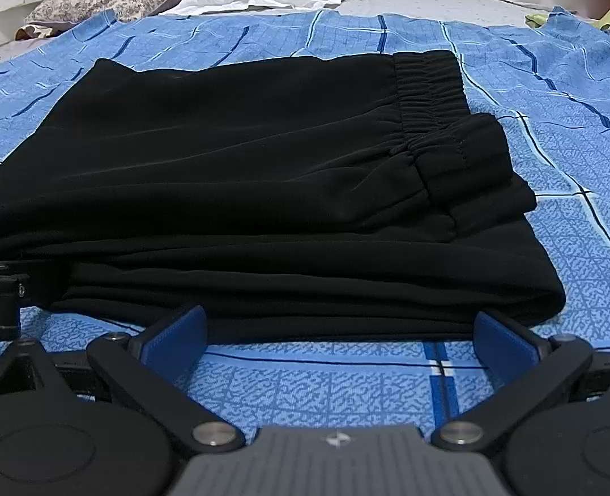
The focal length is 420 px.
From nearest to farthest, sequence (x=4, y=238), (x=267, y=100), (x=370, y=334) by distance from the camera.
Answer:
1. (x=370, y=334)
2. (x=4, y=238)
3. (x=267, y=100)

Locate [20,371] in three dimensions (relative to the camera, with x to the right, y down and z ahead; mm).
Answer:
(-62, 28, 75)

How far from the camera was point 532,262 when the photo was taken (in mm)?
151

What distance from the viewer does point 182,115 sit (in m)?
0.281

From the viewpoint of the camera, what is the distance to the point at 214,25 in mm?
631

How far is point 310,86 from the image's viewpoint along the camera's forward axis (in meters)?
0.269

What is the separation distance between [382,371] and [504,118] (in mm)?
250

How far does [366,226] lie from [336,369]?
0.069 m

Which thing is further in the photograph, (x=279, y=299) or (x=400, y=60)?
(x=400, y=60)

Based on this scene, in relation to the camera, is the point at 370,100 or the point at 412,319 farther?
the point at 370,100

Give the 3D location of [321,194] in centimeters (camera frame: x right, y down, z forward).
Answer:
(0.7, -2.3, 17.9)

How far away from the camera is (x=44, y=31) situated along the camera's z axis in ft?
3.925

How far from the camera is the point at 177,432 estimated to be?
6.1cm

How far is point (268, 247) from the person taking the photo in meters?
0.165

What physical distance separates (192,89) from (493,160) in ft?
0.699

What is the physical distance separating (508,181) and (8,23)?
1.943 metres

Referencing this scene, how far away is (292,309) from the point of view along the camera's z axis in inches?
5.99

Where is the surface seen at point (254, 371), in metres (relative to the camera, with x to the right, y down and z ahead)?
(-0.017, 0.041, 0.135)

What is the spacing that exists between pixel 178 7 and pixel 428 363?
115.7 cm

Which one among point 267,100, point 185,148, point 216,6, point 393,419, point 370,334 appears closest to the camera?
point 393,419

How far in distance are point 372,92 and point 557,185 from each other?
131 millimetres

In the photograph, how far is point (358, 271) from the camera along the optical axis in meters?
0.158

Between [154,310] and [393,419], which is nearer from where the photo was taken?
[393,419]
